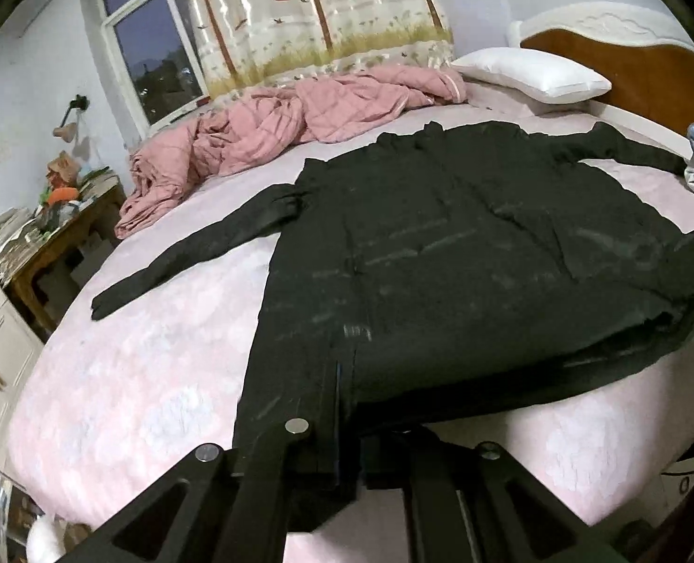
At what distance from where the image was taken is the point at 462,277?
0.762ft

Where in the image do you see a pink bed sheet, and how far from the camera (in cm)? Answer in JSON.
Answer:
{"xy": [131, 356], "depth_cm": 29.9}

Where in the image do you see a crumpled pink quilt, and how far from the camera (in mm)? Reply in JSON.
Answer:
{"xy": [272, 127], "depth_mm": 930}

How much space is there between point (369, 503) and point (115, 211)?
184.3cm

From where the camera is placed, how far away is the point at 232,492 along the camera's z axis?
0.058m

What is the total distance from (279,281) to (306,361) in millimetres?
125

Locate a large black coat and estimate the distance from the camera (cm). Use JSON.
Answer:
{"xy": [436, 244], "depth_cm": 29.0}

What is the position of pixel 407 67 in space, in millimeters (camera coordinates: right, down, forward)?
(270, -939, 992)

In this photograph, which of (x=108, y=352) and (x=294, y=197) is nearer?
(x=108, y=352)

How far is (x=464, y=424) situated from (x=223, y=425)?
7.00 inches

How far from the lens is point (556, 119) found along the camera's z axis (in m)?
0.653

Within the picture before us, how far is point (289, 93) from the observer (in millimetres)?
1016

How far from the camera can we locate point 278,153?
0.956 m

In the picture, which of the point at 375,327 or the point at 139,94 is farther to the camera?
the point at 139,94

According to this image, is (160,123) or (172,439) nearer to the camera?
(172,439)

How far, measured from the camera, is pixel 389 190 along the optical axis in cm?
43.7

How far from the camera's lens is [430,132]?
59.4 cm

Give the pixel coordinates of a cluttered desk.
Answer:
(47, 225)

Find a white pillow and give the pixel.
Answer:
(530, 74)

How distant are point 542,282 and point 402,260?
0.141m

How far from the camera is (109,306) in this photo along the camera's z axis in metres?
0.430

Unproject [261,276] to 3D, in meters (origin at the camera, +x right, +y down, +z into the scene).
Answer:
(-0.109, -0.007, 0.358)
